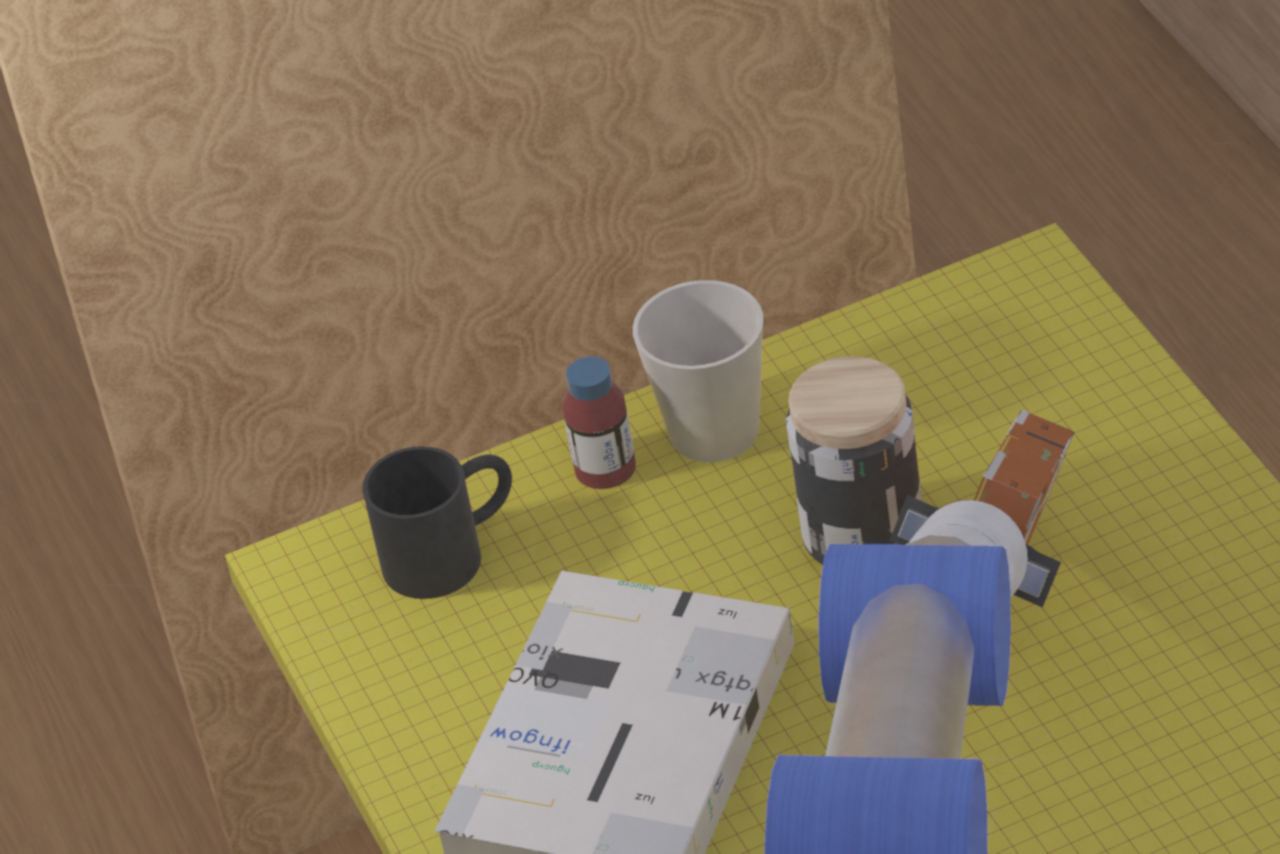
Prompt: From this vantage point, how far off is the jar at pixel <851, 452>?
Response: 274 cm

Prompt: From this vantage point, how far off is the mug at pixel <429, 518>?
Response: 280 cm

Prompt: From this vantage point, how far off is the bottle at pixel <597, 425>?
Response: 287 cm

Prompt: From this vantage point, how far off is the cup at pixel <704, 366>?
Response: 284 cm

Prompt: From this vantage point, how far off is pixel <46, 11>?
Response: 294 cm

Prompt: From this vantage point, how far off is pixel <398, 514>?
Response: 288 cm

